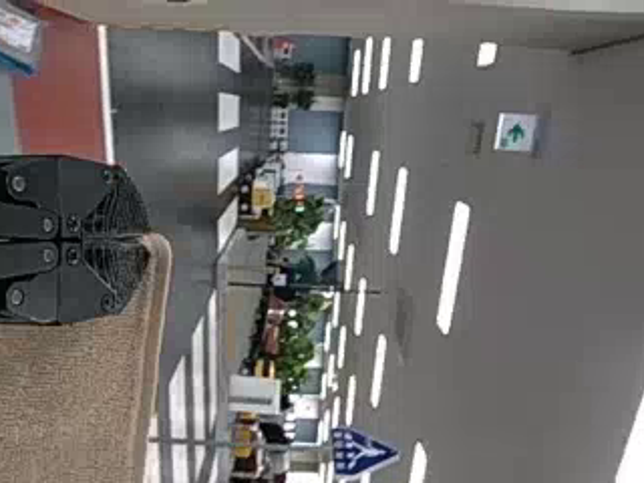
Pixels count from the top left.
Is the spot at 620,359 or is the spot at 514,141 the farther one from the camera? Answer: The spot at 514,141 lies farther out.
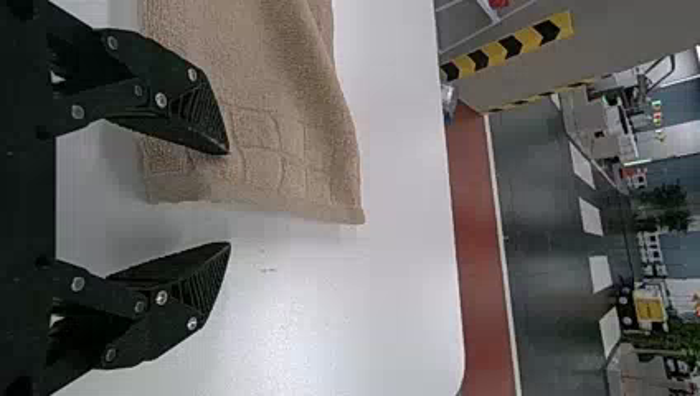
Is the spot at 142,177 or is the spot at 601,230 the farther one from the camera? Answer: The spot at 601,230 lies farther out.
